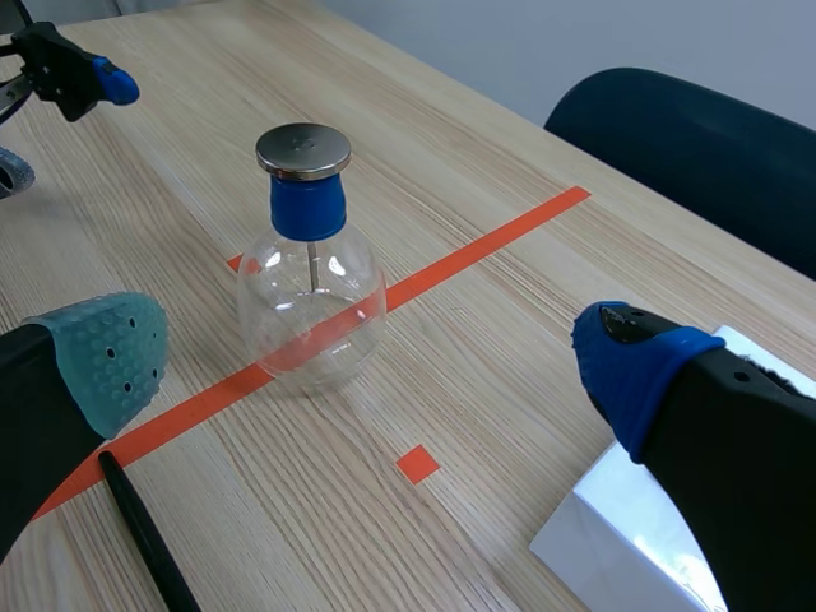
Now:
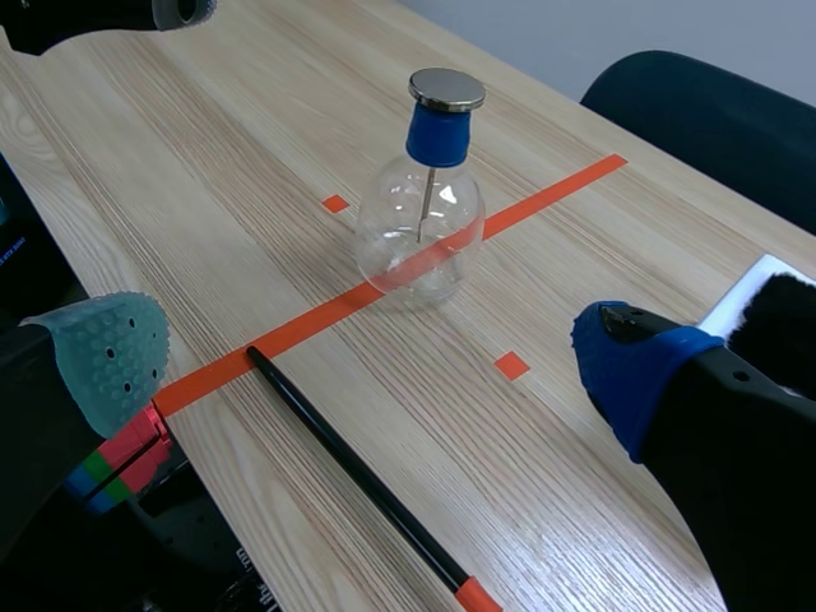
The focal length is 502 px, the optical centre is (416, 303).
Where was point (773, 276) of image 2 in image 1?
hidden
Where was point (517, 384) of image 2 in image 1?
[420, 489]
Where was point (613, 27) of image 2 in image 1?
[590, 39]
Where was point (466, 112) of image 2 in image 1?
[331, 176]
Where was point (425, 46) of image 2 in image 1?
[378, 71]
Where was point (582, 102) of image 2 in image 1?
[545, 126]
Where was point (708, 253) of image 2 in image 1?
[676, 304]
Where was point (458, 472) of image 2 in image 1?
out of view
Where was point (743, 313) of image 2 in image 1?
hidden
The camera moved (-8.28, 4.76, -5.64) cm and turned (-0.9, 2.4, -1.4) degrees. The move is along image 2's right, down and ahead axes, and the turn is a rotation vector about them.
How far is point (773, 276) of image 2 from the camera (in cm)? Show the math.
Match in image 1: hidden, so can't triangulate
Estimated depth: about 32.6 cm
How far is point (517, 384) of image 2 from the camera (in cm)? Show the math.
Match in image 1: (420, 489)
Lens distortion: small
With the camera's turn undone = (420, 489) rotated by (0.9, -2.4, 1.4) degrees = (395, 480)
Disparity in x = 395 - 517 = -122 px
Pixels from centre = 395 - 416 = -21 px
Depth = (focal length * move right - pixels from centre * move ahead) / disparity = (502 * (-8.28) - (-21) * (-5.64)) / (-122) = (-4156.56 - 118.44) / (-122) = -4275 / (-122) = 35.0 cm
